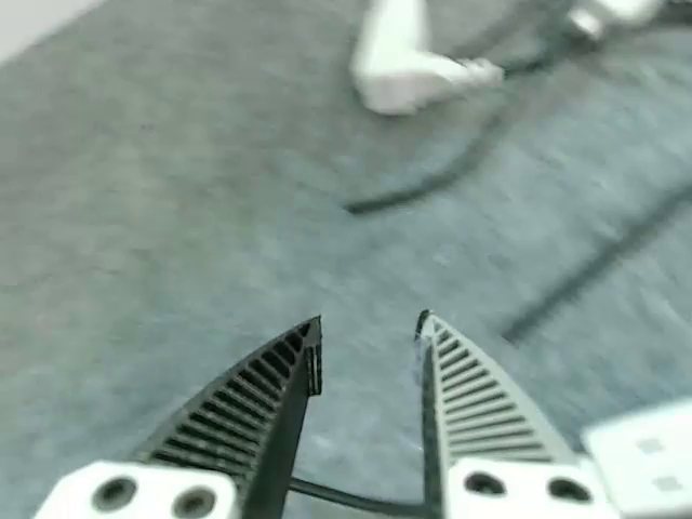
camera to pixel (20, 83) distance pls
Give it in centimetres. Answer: Approximately 35.1 centimeters.
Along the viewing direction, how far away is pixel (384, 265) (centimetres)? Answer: Approximately 22.0 centimeters.
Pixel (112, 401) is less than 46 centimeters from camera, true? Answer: Yes.
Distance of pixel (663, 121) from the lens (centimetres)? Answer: Approximately 19.8 centimeters.
